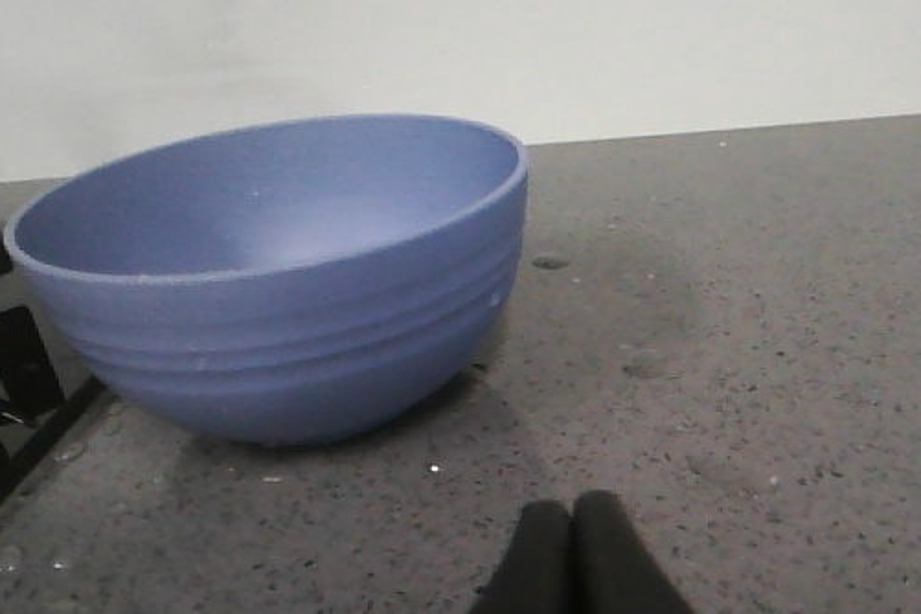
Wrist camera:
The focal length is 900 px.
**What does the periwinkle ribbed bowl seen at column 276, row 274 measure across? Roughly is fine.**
12 centimeters

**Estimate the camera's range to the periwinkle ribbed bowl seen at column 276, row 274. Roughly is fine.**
21 centimeters

